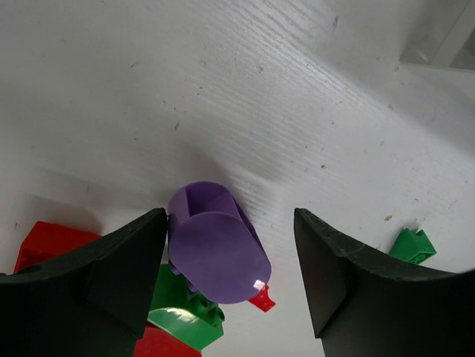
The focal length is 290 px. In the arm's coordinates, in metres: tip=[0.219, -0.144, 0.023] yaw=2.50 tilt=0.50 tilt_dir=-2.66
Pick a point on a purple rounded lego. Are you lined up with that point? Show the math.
Purple rounded lego: at (215, 253)
Going straight down, the gripper lands at: (228, 214)
Offset right in the image ≈ -0.012 m
Offset up in the image ≈ -0.003 m
Image right, in the arm's axes = (cos(yaw), sin(yaw)) = (cos(2.50), sin(2.50)) = (-0.801, 0.598)
Image up, in the arm's axes = (-sin(yaw), cos(yaw)) = (-0.598, -0.801)
Move = offset right · image right + offset up · image up = -0.012 · (-0.801, 0.598) + (-0.003) · (-0.598, -0.801) = (0.011, -0.005) m
Target = tip + move = (0.219, -0.144) + (0.011, -0.005) = (0.230, -0.149) m
Length of the move = √(0.011² + (-0.005)²) = 0.012 m
Lined up (within 0.02 m)? 0.012 < 0.02, so yes
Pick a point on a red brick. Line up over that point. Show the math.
Red brick: at (44, 241)
Going straight down, the gripper lands at: (228, 214)
Offset right in the image ≈ -0.086 m
Offset up in the image ≈ 0.000 m
Image right, in the arm's axes = (cos(yaw), sin(yaw)) = (cos(2.50), sin(2.50)) = (-0.801, 0.598)
Image up, in the arm's axes = (-sin(yaw), cos(yaw)) = (-0.598, -0.801)
Move = offset right · image right + offset up · image up = -0.086 · (-0.801, 0.598) + 0.000 · (-0.598, -0.801) = (0.069, -0.051) m
Target = tip + move = (0.219, -0.144) + (0.069, -0.051) = (0.288, -0.195) m
Length of the move = √(0.069² + (-0.051)²) = 0.086 m
Lined up to begin with (within 0.02 m)? 0.086 ≥ 0.02, so no
